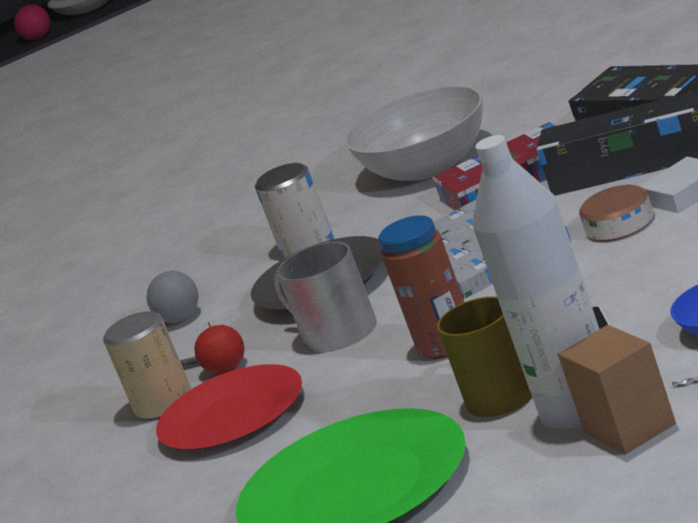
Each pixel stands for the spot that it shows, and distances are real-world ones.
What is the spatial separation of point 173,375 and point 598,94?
2.291 ft

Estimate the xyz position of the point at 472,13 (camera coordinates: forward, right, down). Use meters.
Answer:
(3.678, 0.197, -0.395)

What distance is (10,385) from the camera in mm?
2966

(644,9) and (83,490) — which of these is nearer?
(83,490)

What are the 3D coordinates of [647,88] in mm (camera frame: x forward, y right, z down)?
(2967, 383, -221)

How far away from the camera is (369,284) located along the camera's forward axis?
2871 mm

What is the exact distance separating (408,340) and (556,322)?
15.41 inches

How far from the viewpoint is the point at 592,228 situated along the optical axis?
2748 mm

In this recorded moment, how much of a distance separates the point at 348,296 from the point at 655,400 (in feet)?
1.733

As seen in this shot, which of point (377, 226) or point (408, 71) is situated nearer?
point (377, 226)

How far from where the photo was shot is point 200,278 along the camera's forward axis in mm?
3073

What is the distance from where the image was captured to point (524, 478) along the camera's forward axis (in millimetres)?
2318

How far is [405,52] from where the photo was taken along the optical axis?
11.870 ft

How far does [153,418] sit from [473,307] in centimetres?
45.8

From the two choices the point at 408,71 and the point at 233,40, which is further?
the point at 233,40

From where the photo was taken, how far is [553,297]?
2316 millimetres

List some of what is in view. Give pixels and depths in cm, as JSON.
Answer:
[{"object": "can", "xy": [616, 213], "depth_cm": 272.9}]

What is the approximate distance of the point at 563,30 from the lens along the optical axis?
3.466 meters
